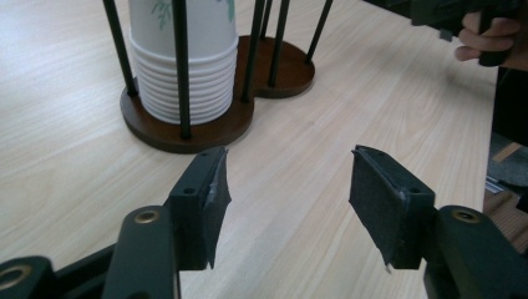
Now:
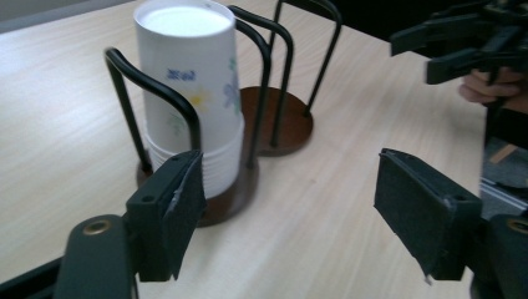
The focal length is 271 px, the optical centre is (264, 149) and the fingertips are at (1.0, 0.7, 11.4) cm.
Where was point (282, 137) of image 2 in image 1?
[279, 79]
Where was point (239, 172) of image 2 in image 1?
[232, 103]
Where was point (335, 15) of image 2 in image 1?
out of view
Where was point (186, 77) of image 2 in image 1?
out of view
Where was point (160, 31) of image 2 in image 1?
out of view
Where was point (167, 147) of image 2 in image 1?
[151, 47]
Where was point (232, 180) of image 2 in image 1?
[224, 107]
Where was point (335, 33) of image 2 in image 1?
out of view
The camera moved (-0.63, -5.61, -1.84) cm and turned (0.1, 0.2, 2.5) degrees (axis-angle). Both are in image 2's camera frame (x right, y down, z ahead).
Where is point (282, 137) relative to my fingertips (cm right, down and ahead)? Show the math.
In image 1: (279, 79)
Lens distortion: small
Without the rotation = (279, 79) rotated by (-0.1, -0.2, -2.5) degrees = (275, 79)
Parallax in y = 79 - 137 = -58 px
Pixels from centre = 79 - 149 = -70 px
Depth = (focal length × move down - pixels from centre × move ahead) / parallax = (271 × (-5.61) - (-70) × (-1.84)) / (-58) = (-1520.31 - 128.8) / (-58) = -1649.11 / (-58) = 28.4 cm
Right of the camera = (x - centre x) × depth / focal length = (282 - 264) × 28.4 / 271 = 1.9 cm
Down from the camera = (y - centre y) × depth / focal length = (137 - 149) × 28.4 / 271 = -1.3 cm
Offset = (right, down, depth) - fingertips = (1.9, -1.3, 28.4) - (1.0, 0.7, 11.4) = (0.9, -2.0, 17.0) cm
Would closing now pinch that exact spot? no
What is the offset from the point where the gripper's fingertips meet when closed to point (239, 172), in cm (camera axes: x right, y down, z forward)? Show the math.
In image 1: (232, 103)
Lens distortion: small
Without the rotation = (232, 103) rotated by (-0.1, -0.2, -2.5) degrees = (229, 105)
Parallax in y = 105 - 172 = -67 px
Pixels from centre = 105 - 149 = -44 px
Depth = (focal length × move down - pixels from centre × move ahead) / parallax = (271 × (-5.61) - (-44) × (-1.84)) / (-67) = (-1520.31 - 80.96) / (-67) = -1601.27 / (-67) = 23.9 cm
Right of the camera = (x - centre x) × depth / focal length = (239 - 264) × 23.9 / 271 = -2.2 cm
Down from the camera = (y - centre y) × depth / focal length = (172 - 149) × 23.9 / 271 = 2.0 cm
Offset = (right, down, depth) - fingertips = (-2.2, 2.0, 23.9) - (1.0, 0.7, 11.4) = (-3.2, 1.3, 12.5) cm
Would closing now pinch that exact spot? no
